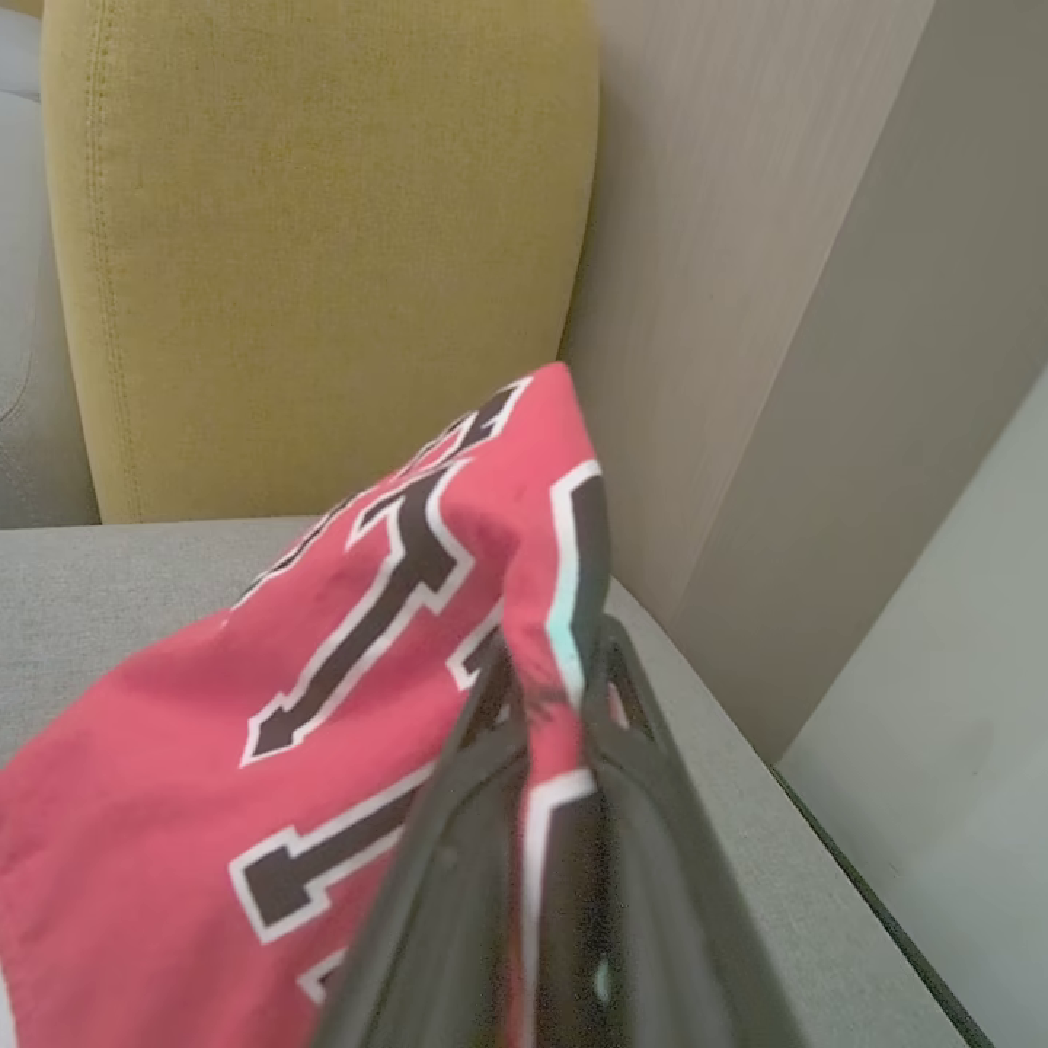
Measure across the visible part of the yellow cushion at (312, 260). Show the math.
Physical span ≈ 29.8 cm
Edge pixels: (58, 260), (577, 260)
Apparent span = 577 - 58 = 519 px
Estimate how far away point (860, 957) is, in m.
0.272
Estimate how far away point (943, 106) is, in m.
0.312
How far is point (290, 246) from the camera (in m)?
0.385
